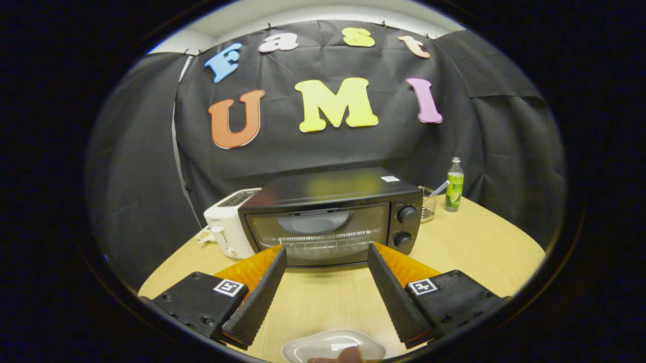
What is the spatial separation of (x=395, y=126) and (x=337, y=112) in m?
0.27

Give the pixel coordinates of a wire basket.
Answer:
[428,204]

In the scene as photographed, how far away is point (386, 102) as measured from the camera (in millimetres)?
629

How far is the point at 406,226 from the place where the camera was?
261mm

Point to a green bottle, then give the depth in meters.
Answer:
(453,186), 0.418 meters

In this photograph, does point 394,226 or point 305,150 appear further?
point 305,150

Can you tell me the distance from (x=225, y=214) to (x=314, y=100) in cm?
63.1

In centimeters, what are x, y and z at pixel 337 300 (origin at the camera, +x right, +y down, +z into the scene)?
(2.0, 23.2, 23.2)

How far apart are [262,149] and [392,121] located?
600 mm

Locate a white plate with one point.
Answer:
[327,345]

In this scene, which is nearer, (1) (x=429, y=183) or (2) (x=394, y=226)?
(2) (x=394, y=226)

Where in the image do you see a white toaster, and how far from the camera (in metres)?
[230,227], 0.311 metres

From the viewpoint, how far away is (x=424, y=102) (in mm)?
601

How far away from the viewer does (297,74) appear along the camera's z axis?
1.975 feet

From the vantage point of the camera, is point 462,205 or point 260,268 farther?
point 462,205

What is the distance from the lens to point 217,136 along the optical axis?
65.1cm

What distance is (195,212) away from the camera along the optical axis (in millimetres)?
739

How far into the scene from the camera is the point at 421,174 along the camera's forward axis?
2.339 feet

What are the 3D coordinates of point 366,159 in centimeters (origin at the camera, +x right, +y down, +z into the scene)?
(16.7, -14.4, 68.3)

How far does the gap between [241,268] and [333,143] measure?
654 mm

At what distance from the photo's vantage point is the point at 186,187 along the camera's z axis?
69.3 centimetres

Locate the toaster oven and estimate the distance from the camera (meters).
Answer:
[330,219], 0.257 meters
